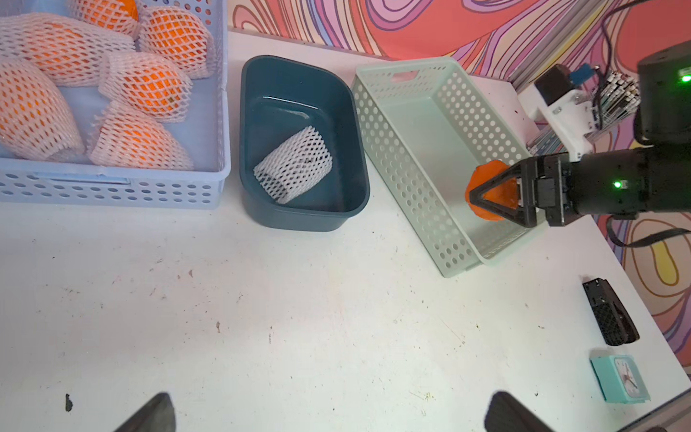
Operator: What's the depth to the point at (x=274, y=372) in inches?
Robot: approx. 13.1 inches
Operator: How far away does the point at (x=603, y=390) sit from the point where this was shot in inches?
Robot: approx. 19.4 inches
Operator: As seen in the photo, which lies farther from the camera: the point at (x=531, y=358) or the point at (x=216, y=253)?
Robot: the point at (x=531, y=358)
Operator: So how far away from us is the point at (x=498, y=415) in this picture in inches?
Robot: approx. 3.5 inches
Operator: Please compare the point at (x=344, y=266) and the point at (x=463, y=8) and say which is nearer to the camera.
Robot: the point at (x=344, y=266)
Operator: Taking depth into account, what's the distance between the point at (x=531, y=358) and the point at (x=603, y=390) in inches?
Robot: approx. 5.1 inches
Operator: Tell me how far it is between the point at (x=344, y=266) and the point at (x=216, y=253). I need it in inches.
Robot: approx. 6.3 inches
